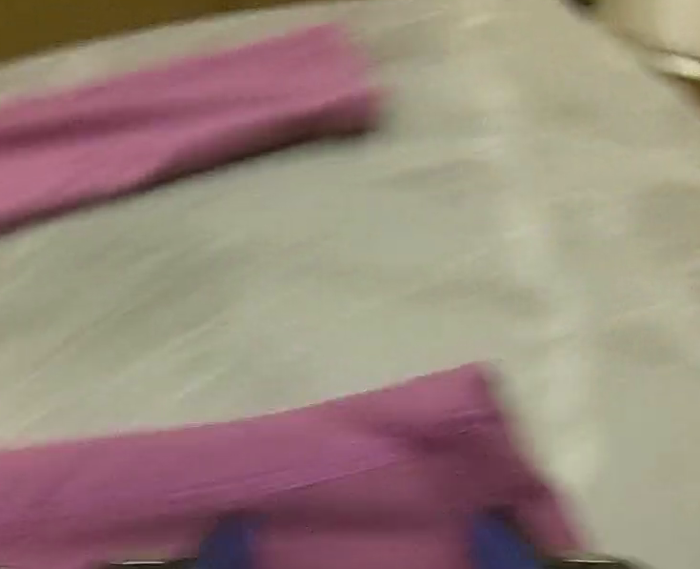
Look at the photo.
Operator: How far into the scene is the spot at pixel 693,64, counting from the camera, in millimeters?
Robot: Approx. 1525mm.
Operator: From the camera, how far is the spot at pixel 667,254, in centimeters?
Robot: Approx. 28.2cm.
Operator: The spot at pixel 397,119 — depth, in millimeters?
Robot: Approx. 379mm.
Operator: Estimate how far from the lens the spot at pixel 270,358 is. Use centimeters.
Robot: Approx. 24.9cm.
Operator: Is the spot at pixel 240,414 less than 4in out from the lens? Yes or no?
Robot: No.
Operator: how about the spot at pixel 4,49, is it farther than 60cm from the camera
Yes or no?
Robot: Yes.
